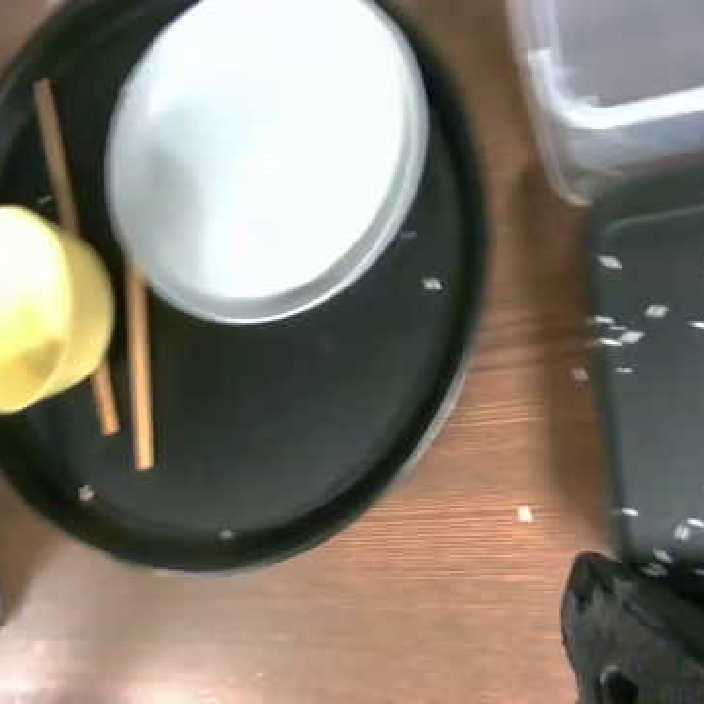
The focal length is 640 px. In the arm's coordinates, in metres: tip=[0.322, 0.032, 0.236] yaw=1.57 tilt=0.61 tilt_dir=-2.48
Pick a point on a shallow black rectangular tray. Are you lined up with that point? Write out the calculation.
Shallow black rectangular tray: at (667, 394)
Where the gripper would land, going straight down: (465, 438)
Error right in the image ≈ 0.089 m
Error up in the image ≈ 0.024 m
Image right, in the arm's axes = (cos(yaw), sin(yaw)) = (cos(1.57), sin(1.57)) = (0.001, 1.000)
Image up, in the arm's axes = (-sin(yaw), cos(yaw)) = (-1.000, 0.001)
Move = error right × image right + error up × image up = 0.089 × (0.001, 1.000) + 0.024 × (-1.000, 0.001) = (-0.024, 0.089) m
Target = tip + move = (0.322, 0.032) + (-0.024, 0.089) = (0.298, 0.121) m
Length of the move = √((-0.024)² + 0.089²) = 0.092 m
Lined up (within 0.02 m)? 0.092 ≥ 0.02, so no
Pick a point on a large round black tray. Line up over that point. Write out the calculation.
Large round black tray: at (298, 468)
Where the gripper would land, going straight down: (465, 438)
Error right in the image ≈ -0.089 m
Error up in the image ≈ -0.020 m
Image right, in the arm's axes = (cos(yaw), sin(yaw)) = (cos(1.57), sin(1.57)) = (0.001, 1.000)
Image up, in the arm's axes = (-sin(yaw), cos(yaw)) = (-1.000, 0.001)
Move = error right × image right + error up × image up = -0.089 × (0.001, 1.000) + (-0.020) × (-1.000, 0.001) = (0.020, -0.089) m
Target = tip + move = (0.322, 0.032) + (0.020, -0.089) = (0.342, -0.057) m
Length of the move = √(0.020² + (-0.089)²) = 0.091 m
Already lined up (within 0.02 m)? 0.091 ≥ 0.02, so no
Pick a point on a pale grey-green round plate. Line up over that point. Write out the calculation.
Pale grey-green round plate: at (263, 153)
Where the gripper would land, going straight down: (465, 438)
Error right in the image ≈ -0.109 m
Error up in the image ≈ 0.157 m
Image right, in the arm's axes = (cos(yaw), sin(yaw)) = (cos(1.57), sin(1.57)) = (0.001, 1.000)
Image up, in the arm's axes = (-sin(yaw), cos(yaw)) = (-1.000, 0.001)
Move = error right × image right + error up × image up = -0.109 × (0.001, 1.000) + 0.157 × (-1.000, 0.001) = (-0.157, -0.109) m
Target = tip + move = (0.322, 0.032) + (-0.157, -0.109) = (0.165, -0.077) m
Length of the move = √((-0.157)² + (-0.109)²) = 0.191 m
Already lined up (within 0.02 m)? 0.191 ≥ 0.02, so no
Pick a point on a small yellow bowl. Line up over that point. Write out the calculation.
Small yellow bowl: at (22, 308)
Where the gripper would land, going straight down: (465, 438)
Error right in the image ≈ -0.284 m
Error up in the image ≈ 0.075 m
Image right, in the arm's axes = (cos(yaw), sin(yaw)) = (cos(1.57), sin(1.57)) = (0.001, 1.000)
Image up, in the arm's axes = (-sin(yaw), cos(yaw)) = (-1.000, 0.001)
Move = error right × image right + error up × image up = -0.284 × (0.001, 1.000) + 0.075 × (-1.000, 0.001) = (-0.075, -0.284) m
Target = tip + move = (0.322, 0.032) + (-0.075, -0.284) = (0.247, -0.252) m
Length of the move = √((-0.075)² + (-0.284)²) = 0.294 m
Already lined up (within 0.02 m)? 0.294 ≥ 0.02, so no
